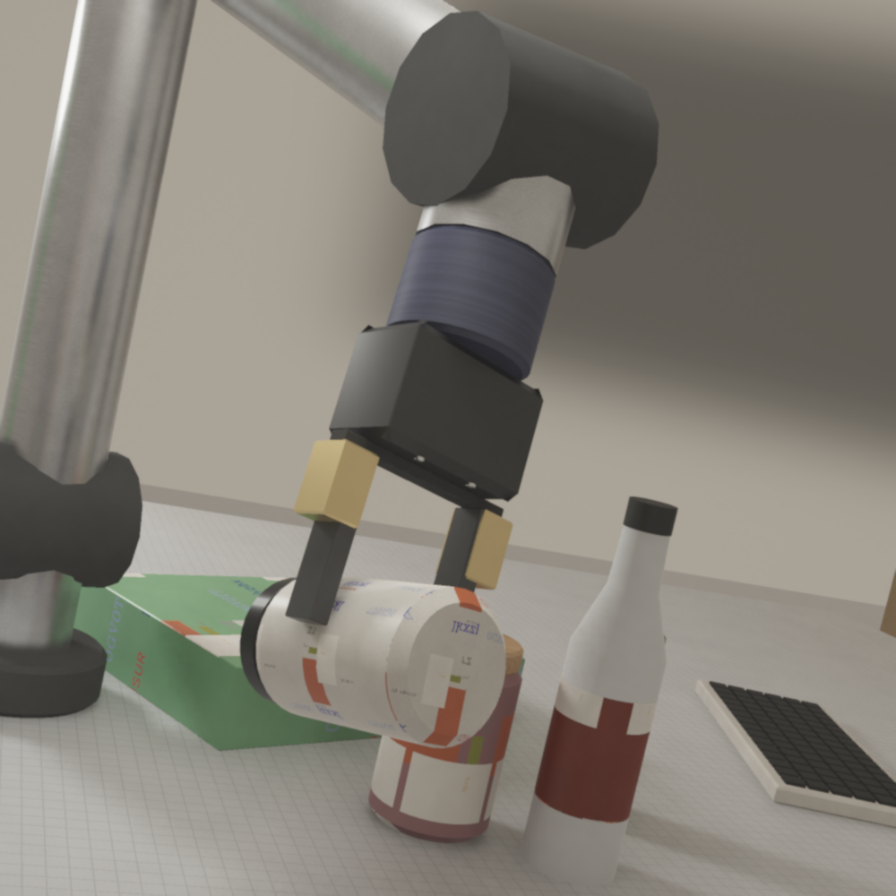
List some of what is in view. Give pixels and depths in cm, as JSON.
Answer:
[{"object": "jar", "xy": [381, 659], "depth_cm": 54.1}]

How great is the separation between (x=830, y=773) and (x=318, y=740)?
0.436 metres

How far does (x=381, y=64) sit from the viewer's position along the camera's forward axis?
682 millimetres

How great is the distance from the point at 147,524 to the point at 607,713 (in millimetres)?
889

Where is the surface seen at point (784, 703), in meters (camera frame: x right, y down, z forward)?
(0.328, 0.250, 1.289)

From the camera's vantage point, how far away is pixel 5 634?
0.867 meters

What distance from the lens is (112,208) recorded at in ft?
2.769

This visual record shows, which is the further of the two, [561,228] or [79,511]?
[79,511]

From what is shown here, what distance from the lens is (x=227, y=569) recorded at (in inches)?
55.41

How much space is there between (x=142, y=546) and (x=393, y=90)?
0.867 m

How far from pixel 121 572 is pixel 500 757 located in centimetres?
28.9

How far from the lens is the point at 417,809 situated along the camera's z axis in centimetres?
79.8

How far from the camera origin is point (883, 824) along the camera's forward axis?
3.384ft

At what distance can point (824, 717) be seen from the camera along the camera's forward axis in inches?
50.05

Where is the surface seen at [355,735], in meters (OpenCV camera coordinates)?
(-0.067, 0.208, 0.956)

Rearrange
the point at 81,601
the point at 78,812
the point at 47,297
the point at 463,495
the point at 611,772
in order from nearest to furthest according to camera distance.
the point at 463,495 → the point at 78,812 → the point at 611,772 → the point at 47,297 → the point at 81,601

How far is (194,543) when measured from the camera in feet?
4.923

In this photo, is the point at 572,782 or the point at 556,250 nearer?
the point at 556,250
